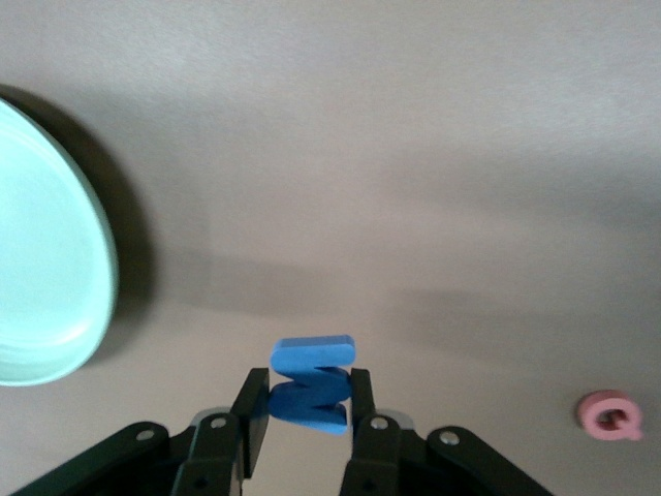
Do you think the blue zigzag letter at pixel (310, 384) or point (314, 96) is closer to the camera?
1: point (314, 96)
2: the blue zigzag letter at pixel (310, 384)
2: the blue zigzag letter at pixel (310, 384)
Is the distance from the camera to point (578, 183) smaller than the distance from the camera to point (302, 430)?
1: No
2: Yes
2: Yes
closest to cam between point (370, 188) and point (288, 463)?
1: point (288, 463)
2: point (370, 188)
2: point (370, 188)
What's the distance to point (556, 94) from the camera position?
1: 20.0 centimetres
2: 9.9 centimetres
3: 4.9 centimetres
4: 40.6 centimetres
1: 20.0 centimetres
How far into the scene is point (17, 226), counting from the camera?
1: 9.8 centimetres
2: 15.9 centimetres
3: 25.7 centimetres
3: 25.7 centimetres
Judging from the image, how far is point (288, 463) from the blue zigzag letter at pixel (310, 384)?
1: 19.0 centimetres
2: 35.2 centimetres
1: 19.0 centimetres
